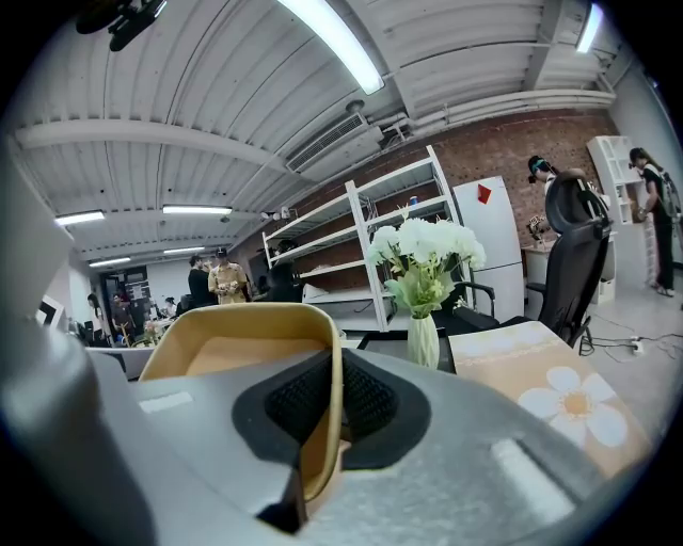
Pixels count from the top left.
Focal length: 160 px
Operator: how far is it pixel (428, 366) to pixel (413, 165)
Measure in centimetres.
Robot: approx. 178.3 cm
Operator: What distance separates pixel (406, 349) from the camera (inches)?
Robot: approx. 13.9 in
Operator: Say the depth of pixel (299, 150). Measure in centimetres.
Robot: approx. 206.2 cm
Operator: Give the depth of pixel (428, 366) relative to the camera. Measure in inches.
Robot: approx. 8.9 in
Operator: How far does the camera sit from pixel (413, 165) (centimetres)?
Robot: approx. 138.0 cm
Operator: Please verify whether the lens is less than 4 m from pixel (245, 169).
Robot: yes
